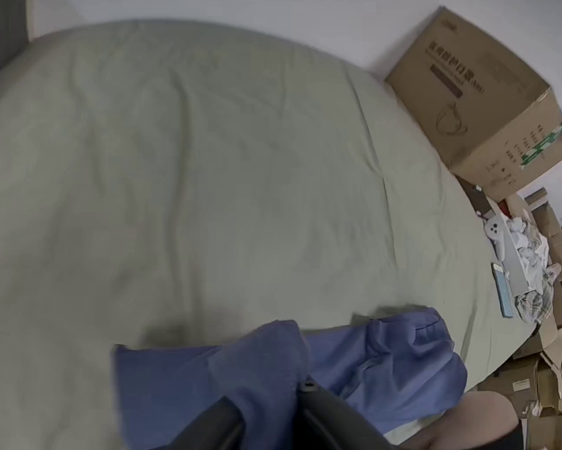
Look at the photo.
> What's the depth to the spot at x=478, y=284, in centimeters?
47.1 centimeters
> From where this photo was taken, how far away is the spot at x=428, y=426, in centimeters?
24.8 centimeters
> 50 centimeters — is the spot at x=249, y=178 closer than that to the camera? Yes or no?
yes
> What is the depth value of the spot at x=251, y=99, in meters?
0.461 meters
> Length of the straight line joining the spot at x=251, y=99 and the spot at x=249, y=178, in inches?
8.7 inches
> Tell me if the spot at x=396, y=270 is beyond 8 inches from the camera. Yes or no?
yes
